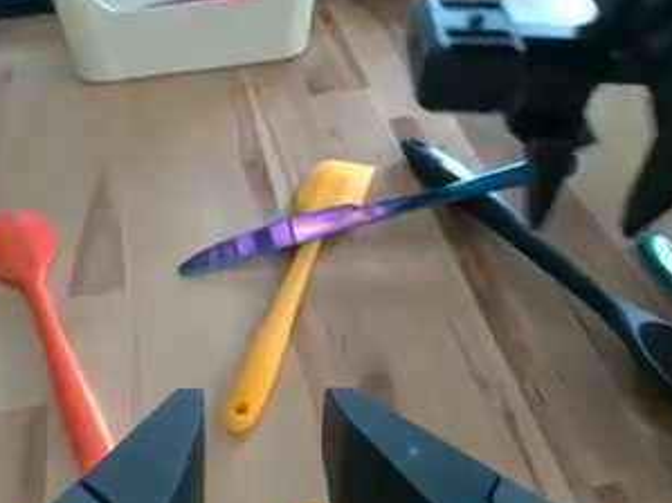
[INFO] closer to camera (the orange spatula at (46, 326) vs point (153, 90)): orange spatula at (46, 326)
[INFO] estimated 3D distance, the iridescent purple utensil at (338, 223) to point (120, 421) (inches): 6.5
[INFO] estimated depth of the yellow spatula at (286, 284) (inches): 15.2
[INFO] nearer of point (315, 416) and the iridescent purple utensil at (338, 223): point (315, 416)
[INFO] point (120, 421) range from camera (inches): 12.7
